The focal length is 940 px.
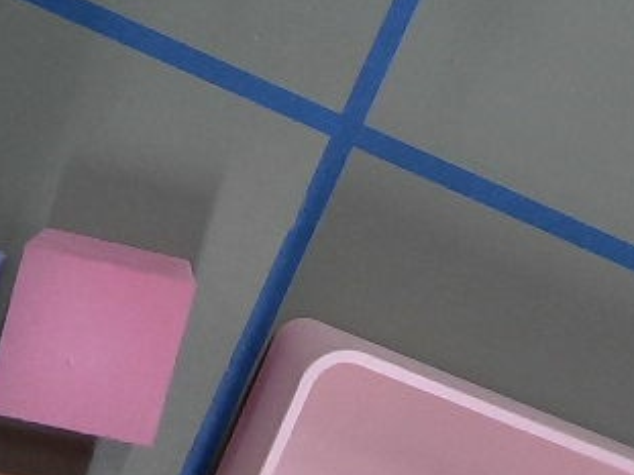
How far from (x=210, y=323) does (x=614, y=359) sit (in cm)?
17.3

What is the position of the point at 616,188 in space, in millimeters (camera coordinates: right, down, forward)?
(125, -21, 407)

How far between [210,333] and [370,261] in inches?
2.82

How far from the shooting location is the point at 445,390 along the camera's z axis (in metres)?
0.301

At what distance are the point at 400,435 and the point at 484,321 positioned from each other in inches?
2.32

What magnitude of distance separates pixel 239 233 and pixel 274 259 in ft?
0.059

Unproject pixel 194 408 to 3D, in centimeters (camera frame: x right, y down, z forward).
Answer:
(-5.0, 7.0, 38.7)

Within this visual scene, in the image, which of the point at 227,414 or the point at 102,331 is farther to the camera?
the point at 227,414

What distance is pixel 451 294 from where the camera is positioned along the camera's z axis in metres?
0.400

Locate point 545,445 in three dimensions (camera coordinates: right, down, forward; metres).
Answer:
(0.096, 0.087, 0.412)

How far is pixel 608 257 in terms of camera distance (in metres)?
0.410

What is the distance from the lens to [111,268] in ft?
1.037

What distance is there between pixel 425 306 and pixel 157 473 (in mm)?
130

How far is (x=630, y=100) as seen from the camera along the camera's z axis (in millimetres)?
403

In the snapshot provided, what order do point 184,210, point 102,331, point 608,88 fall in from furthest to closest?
point 608,88, point 184,210, point 102,331

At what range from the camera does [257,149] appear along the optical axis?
14.87 inches

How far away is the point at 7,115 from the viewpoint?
1.175ft

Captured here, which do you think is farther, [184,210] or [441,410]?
[441,410]

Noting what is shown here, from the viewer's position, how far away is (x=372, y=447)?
398 millimetres

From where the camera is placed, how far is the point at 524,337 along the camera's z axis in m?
0.408

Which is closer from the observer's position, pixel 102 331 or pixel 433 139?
pixel 102 331

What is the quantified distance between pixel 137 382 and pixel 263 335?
78mm

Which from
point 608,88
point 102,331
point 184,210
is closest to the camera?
point 102,331
